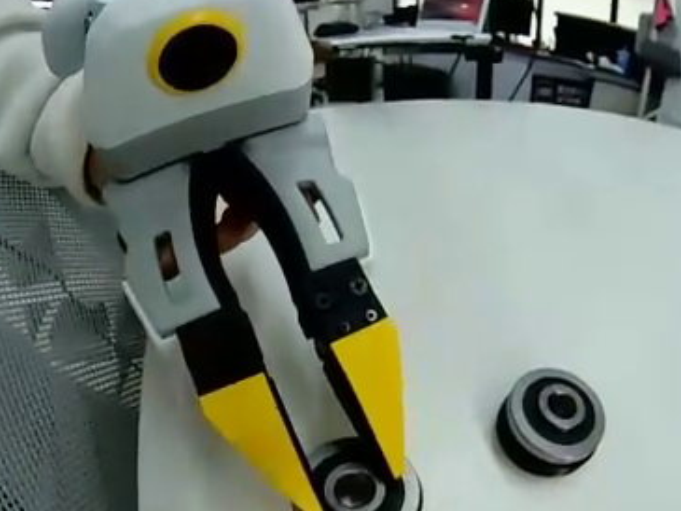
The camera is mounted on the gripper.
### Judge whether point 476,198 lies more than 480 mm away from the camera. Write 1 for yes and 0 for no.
0

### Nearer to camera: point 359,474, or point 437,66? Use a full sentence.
Of point 359,474 and point 437,66, the camera is closer to point 359,474.

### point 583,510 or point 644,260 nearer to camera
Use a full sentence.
Weighing point 583,510 against point 644,260 for camera distance, the nearer is point 583,510.

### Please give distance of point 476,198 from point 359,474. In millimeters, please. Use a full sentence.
The actual distance between point 476,198 and point 359,474 is close to 246 mm.

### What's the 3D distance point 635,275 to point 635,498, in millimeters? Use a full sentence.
The direct distance between point 635,275 and point 635,498 works out to 167 mm.

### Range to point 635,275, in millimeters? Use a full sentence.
From the look of it, point 635,275 is 218 mm from the camera.

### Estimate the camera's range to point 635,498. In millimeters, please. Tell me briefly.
Point 635,498 lies at roughly 102 mm from the camera.

